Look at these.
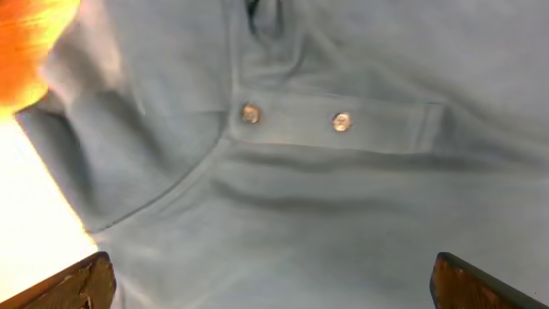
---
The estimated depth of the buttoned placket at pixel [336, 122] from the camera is 22.2 cm.
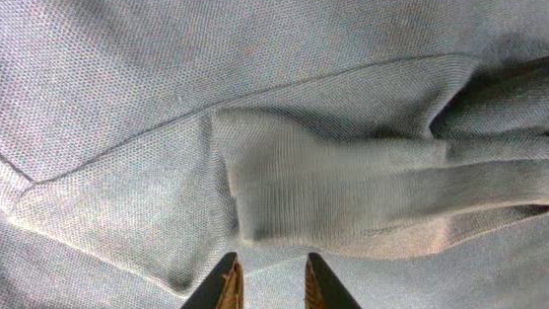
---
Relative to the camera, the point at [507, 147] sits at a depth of 13.4 cm.
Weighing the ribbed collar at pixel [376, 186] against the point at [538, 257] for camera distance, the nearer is the ribbed collar at pixel [376, 186].
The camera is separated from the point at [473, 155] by 13.5 cm.
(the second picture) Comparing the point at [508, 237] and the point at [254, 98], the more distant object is the point at [508, 237].
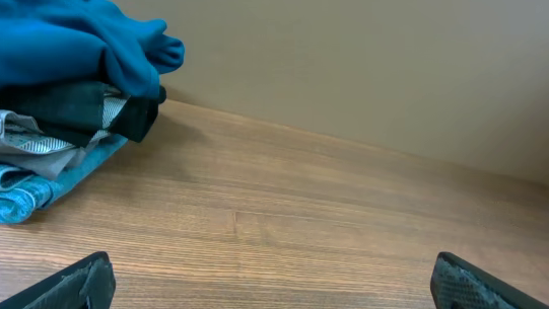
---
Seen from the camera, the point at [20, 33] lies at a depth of 25.7 cm.
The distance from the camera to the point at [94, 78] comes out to 31.0 cm.
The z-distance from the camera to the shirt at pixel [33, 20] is 27.8 cm.
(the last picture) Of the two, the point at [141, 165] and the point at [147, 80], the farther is the point at [141, 165].
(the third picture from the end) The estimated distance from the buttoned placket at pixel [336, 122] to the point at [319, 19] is 6.8 cm.
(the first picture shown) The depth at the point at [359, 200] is 23.0 cm.
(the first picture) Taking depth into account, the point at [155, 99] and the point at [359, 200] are 15.1 cm apart.
